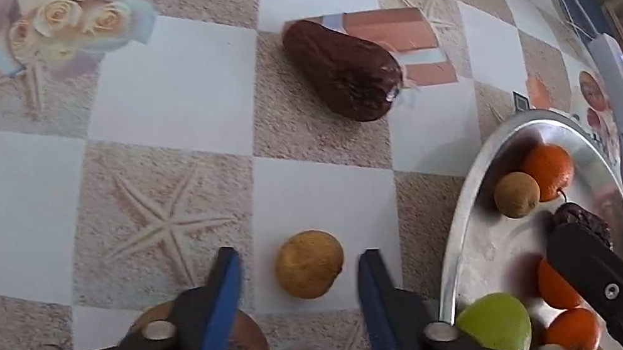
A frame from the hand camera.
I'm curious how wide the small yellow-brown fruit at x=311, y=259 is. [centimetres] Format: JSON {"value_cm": 2.1}
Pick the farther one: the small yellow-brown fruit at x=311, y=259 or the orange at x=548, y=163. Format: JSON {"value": "orange"}
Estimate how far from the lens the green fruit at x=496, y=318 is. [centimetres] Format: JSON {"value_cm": 13.3}
